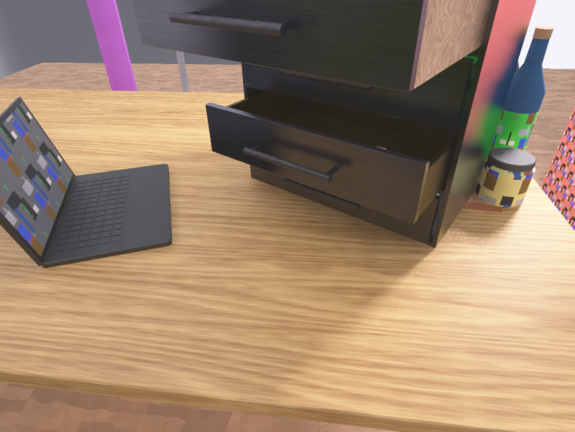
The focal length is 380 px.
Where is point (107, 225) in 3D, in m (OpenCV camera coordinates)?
(-0.340, 0.017, 0.726)

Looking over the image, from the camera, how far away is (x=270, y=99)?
814 millimetres

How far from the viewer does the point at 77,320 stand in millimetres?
555

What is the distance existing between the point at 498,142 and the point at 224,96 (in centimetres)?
92.5

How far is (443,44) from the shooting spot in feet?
1.274

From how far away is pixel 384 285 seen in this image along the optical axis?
1.967ft

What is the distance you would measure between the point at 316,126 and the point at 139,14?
411 mm

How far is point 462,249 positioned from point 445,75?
302 mm

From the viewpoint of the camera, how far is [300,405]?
1.462 ft

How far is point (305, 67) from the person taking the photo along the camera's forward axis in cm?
40.7

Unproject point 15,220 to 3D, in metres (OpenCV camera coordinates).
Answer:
(-0.433, 0.007, 0.611)

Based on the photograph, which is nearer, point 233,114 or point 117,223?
point 233,114

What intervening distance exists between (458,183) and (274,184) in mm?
366

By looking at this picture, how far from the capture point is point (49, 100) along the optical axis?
138.9 cm

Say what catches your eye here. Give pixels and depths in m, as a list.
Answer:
- jar (506,177): 0.725 m
- bottle (524,96): 0.755 m
- laptop (72,203): 0.790 m

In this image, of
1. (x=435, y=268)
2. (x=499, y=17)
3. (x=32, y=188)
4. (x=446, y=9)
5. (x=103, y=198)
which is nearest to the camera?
(x=446, y=9)

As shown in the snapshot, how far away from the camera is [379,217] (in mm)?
698

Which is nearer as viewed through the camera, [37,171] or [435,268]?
[435,268]
